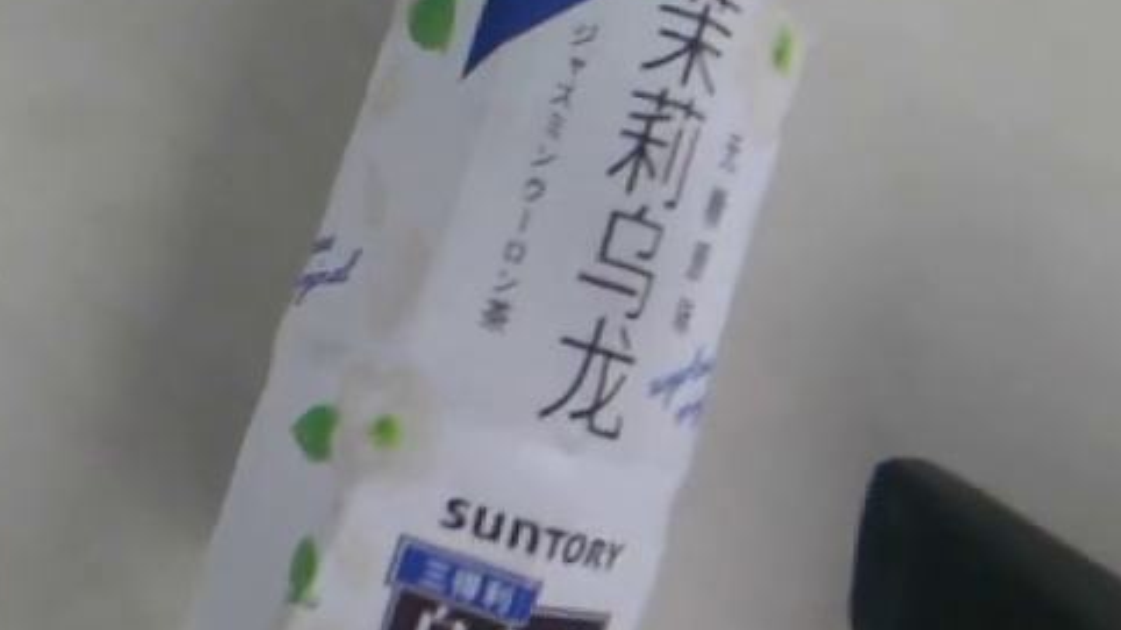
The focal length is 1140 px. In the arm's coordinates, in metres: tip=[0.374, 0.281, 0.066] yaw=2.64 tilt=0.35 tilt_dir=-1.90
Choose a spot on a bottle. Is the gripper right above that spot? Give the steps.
Bottle: at (443, 533)
Where the gripper would land: (437, 475)
Offset right in the picture ≈ 0.002 m
Offset up in the picture ≈ -0.007 m
Picture right, in the arm's axes = (cos(yaw), sin(yaw)) = (cos(2.64), sin(2.64)) = (-0.877, 0.481)
Picture up, in the arm's axes = (-sin(yaw), cos(yaw)) = (-0.481, -0.877)
Move = offset right × picture right + offset up × picture up = 0.002 × (-0.877, 0.481) + (-0.007) × (-0.481, -0.877) = (0.002, 0.007) m
Goal = tip + move = (0.374, 0.281) + (0.002, 0.007) = (0.376, 0.288) m
Length of the move = √(0.002² + 0.007²) = 0.007 m
Lined up (within 0.02 m)? 0.007 < 0.02, so yes
